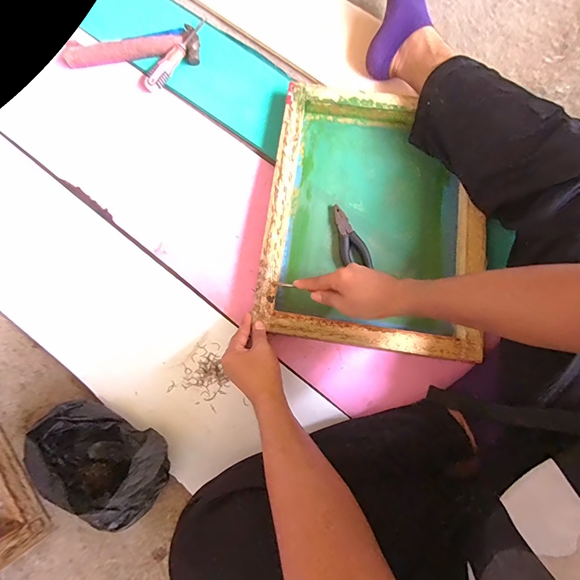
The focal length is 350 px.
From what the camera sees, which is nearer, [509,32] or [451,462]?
[451,462]

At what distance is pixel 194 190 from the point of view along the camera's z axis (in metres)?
0.653

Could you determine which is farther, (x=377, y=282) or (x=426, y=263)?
(x=426, y=263)

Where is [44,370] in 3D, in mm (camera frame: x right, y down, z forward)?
(-411, 134, 578)

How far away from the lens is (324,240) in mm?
619

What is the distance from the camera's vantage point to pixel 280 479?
1.232ft

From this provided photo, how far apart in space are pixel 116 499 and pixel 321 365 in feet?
1.114

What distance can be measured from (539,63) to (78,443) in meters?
1.078

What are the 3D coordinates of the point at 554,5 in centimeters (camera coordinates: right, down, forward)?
(54.3, -58.4, 70.9)

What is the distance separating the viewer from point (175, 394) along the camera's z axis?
0.566m

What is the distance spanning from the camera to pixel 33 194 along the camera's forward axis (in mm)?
632

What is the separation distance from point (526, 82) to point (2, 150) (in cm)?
101.5

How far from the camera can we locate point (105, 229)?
623 millimetres

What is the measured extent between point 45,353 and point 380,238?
2.019 ft

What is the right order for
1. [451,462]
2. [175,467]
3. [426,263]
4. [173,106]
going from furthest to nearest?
1. [173,106]
2. [426,263]
3. [175,467]
4. [451,462]

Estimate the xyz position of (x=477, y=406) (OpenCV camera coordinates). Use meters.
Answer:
(0.268, 0.167, 0.494)

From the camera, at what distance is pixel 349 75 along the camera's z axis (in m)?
0.672

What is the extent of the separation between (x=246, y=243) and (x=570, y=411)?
1.691ft

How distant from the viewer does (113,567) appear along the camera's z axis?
521mm

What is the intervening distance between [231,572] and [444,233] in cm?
58.5

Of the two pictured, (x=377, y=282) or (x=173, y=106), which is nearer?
(x=377, y=282)

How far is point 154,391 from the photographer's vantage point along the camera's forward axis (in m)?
0.566

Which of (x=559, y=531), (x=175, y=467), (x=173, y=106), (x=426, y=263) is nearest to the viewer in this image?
(x=559, y=531)
